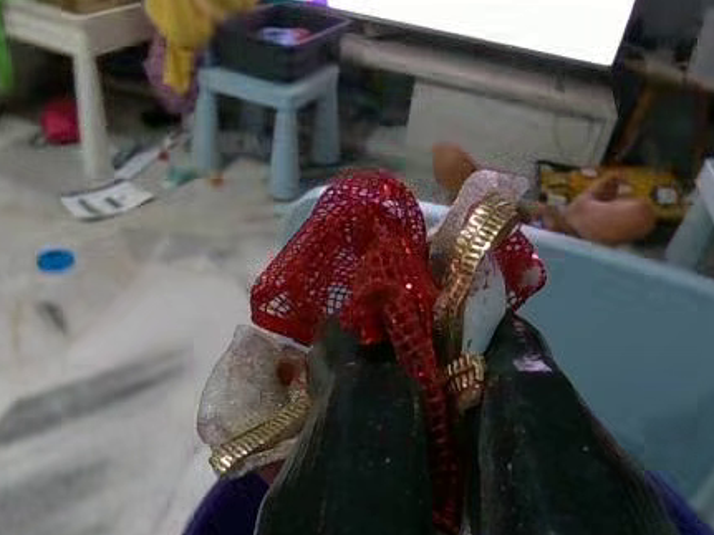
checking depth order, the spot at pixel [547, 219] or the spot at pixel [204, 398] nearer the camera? The spot at pixel [204, 398].
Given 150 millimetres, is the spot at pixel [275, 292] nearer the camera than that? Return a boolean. true
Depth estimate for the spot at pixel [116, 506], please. 955 millimetres, roughly.
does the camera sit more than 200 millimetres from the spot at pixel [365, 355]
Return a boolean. false
